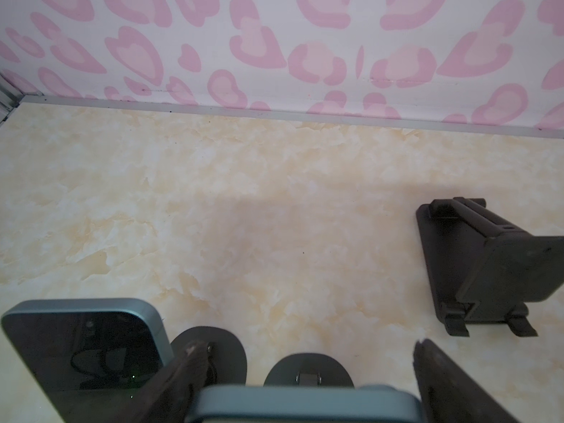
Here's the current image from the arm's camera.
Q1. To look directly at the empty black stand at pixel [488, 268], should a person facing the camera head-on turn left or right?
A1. left

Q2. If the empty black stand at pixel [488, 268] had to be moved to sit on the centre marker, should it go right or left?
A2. left

